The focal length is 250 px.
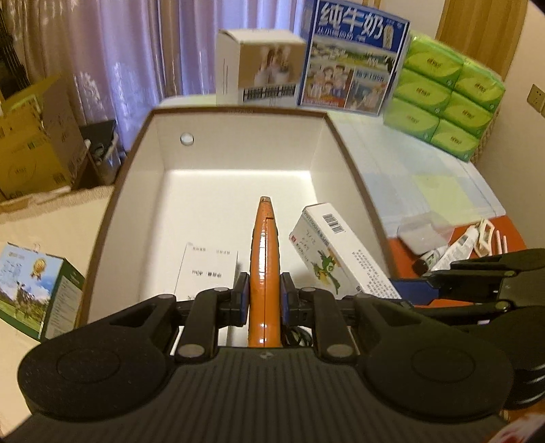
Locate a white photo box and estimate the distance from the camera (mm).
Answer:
[262, 68], 391 mm

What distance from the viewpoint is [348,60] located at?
47.1 centimetres

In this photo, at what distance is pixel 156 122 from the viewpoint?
31.1cm

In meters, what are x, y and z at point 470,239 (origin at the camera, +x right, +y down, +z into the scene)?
(0.353, 0.041, 0.334)

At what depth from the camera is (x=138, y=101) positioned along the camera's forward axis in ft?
4.199

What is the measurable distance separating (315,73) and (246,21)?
0.895 metres

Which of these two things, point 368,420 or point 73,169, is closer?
point 368,420

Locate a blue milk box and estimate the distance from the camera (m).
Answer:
(350, 61), 0.472 m

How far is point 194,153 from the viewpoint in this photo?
0.369 m

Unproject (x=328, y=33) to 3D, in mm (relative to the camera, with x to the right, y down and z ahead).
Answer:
(130, -382, 421)

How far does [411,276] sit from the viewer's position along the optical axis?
0.313 m

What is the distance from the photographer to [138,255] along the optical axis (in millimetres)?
265

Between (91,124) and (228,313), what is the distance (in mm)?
1681

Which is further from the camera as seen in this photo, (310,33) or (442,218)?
(310,33)

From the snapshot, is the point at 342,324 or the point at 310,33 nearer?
the point at 342,324

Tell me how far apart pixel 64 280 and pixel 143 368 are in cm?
56.8

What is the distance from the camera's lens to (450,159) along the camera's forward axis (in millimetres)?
515

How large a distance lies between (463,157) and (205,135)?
0.632 m

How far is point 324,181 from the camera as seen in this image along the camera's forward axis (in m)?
0.351

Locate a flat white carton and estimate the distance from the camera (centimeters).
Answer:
[207, 273], 25.3 centimeters
